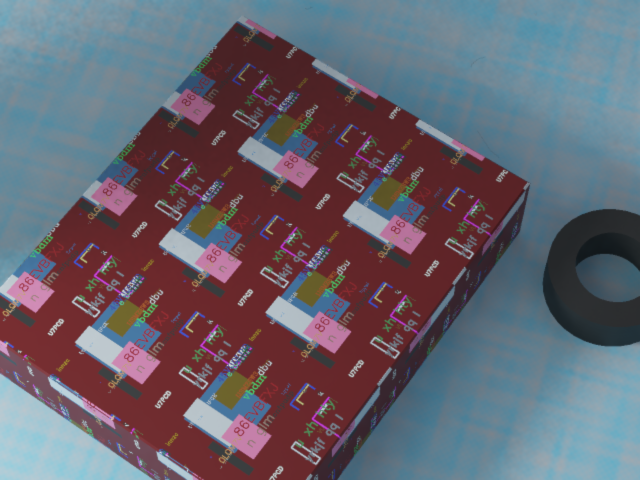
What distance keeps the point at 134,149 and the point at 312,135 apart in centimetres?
7.3

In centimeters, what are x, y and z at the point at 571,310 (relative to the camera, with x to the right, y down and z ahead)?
(10.2, 2.8, 67.1)

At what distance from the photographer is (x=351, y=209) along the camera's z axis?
0.67 metres

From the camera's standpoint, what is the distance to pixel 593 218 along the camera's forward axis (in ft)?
2.27

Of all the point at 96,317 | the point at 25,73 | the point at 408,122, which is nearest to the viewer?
the point at 96,317

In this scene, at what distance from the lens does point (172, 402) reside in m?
0.63

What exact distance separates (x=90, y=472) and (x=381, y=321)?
13.1 cm

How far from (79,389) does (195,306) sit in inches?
2.17

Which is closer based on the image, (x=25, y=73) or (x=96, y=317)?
(x=96, y=317)

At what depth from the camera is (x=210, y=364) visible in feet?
2.08

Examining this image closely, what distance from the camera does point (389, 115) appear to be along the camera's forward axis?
68.7cm

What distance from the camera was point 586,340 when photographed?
68.4 cm

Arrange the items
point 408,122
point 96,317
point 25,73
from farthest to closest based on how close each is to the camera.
point 25,73 > point 408,122 > point 96,317

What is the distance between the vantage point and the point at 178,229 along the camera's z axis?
2.171 feet

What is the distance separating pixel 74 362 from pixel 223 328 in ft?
0.19

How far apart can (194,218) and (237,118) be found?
0.163 ft

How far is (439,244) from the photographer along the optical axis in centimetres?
65.8

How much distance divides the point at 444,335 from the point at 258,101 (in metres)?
0.12

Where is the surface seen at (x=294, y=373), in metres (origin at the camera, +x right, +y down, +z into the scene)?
(-0.010, 0.051, 0.632)

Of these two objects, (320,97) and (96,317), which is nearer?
(96,317)

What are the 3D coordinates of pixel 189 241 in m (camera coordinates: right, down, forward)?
(-0.052, 0.001, 0.659)

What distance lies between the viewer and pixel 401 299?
2.122ft
